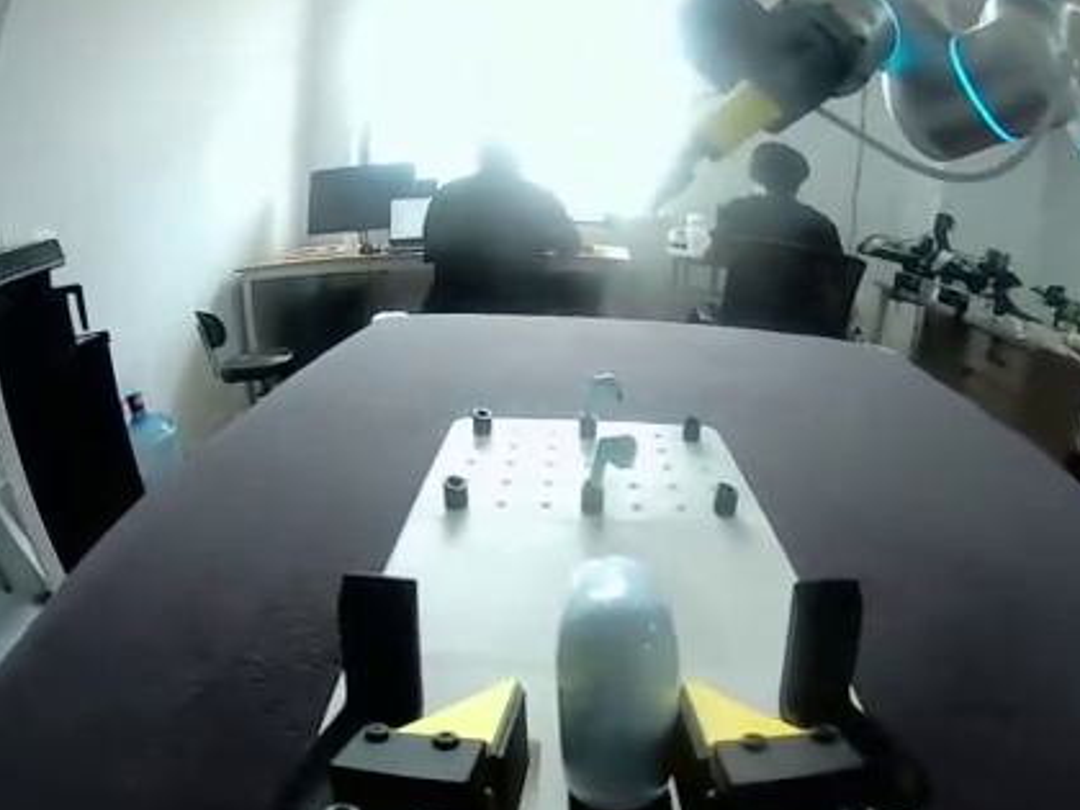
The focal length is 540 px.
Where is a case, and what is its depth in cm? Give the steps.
Location: (613, 628)
Edges: (556, 685), (680, 685)
Size in the image = 680 - 556 = 124 px
Real size ~ 2.3 cm
Depth = focal length * real size / size in the image = 540 * 2.3 / 124 = 10.0 cm
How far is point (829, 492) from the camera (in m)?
0.28
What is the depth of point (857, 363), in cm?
56.2
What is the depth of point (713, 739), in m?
0.08
